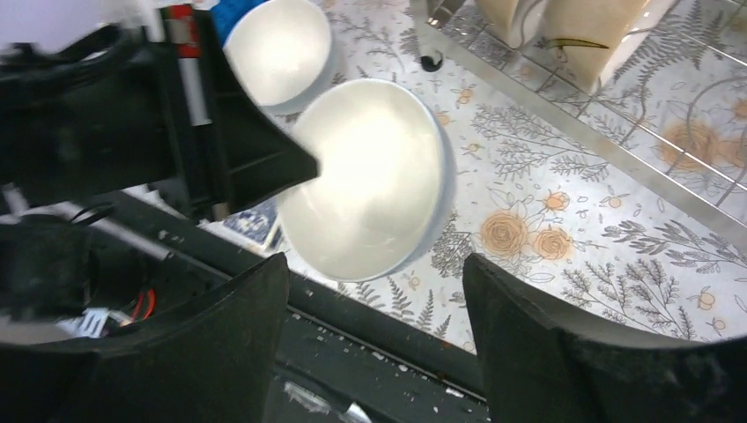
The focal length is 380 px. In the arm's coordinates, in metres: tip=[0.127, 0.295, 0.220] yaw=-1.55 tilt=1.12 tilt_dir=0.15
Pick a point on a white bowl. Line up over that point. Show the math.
White bowl: at (364, 216)
Going straight down, the gripper lands at: (438, 287)
Error right in the picture ~ -0.036 m
Error up in the picture ~ 0.043 m
Picture right, in the arm's axes = (cos(yaw), sin(yaw)) = (cos(-1.55), sin(-1.55)) = (0.021, -1.000)
Picture up, in the arm's axes = (-sin(yaw), cos(yaw)) = (1.000, 0.021)
Move = error right * picture right + error up * picture up = -0.036 * (0.021, -1.000) + 0.043 * (1.000, 0.021) = (0.042, 0.037) m
Goal = tip + move = (0.127, 0.295) + (0.042, 0.037) = (0.169, 0.332) m
Distance to move = sqrt(0.042**2 + 0.037**2) = 0.056 m
Already lined up (within 0.02 m)? 0.056 >= 0.02, so no
